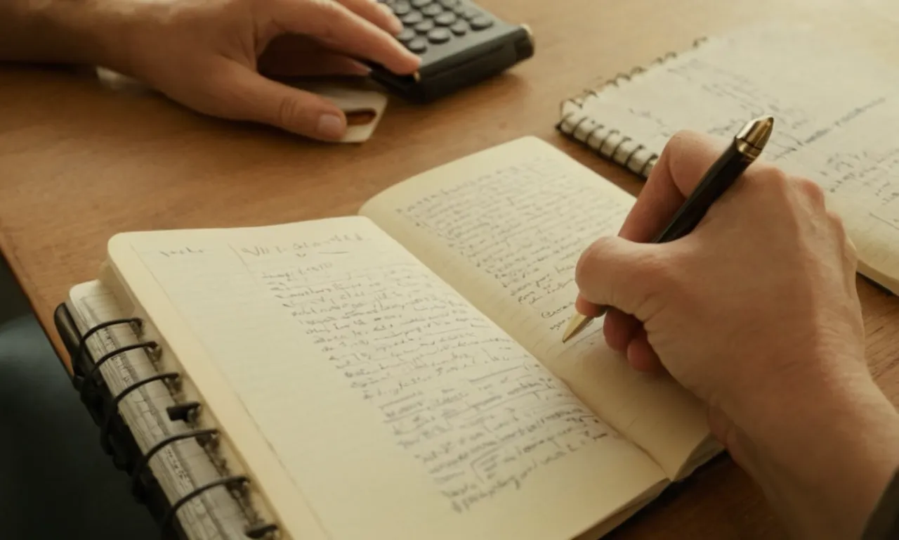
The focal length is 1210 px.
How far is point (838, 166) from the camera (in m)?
0.562
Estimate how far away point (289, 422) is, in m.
0.426
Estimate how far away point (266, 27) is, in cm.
60.4
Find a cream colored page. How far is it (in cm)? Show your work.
Location: (532, 273)
Endpoints: (449, 164), (689, 453)
Size in pixels = sqrt((689 - 449)^2 + (453 - 164)^2) = 376 px
Actual size: about 16.4 cm
Distance from the camera = focal length * actual size / size in pixels = 1210 * 16.4 / 376 = 52.8 cm
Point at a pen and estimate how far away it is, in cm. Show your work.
Location: (704, 193)
Endpoints: (564, 341), (772, 118)
Size in pixels = sqrt((772 - 564)^2 + (341 - 118)^2) = 305 px
Actual size: about 11.6 cm
Distance from the camera = focal length * actual size / size in pixels = 1210 * 11.6 / 305 = 46.0 cm
